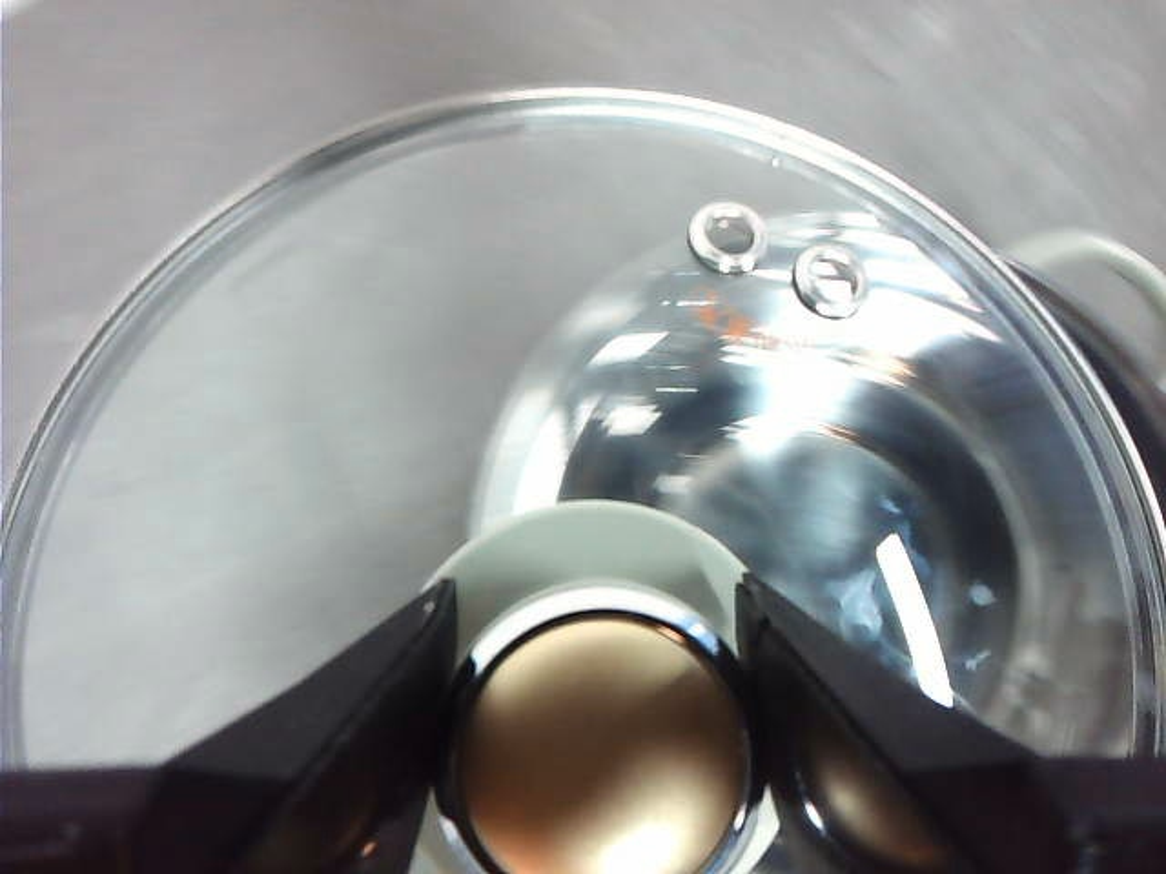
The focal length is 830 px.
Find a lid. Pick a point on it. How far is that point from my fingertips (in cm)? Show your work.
Where the fingertips would meet: pixel (596, 605), depth ≈ 13.3 cm
Lid: pixel (248, 472), depth ≈ 43.6 cm
Ahead = object depth - fingertip depth = 43.6 - 13.3 = 30.3 cm
Right of the fingertips ≈ -18.2 cm
Down from the fingertips ≈ -0.9 cm
Total distance = √(ahead² + right² + down²) = √(30.3² + (-18.2)² + (-0.9)²) = 35.4 cm
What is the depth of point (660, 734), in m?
0.103
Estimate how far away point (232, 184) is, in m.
0.471
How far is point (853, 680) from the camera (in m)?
0.095
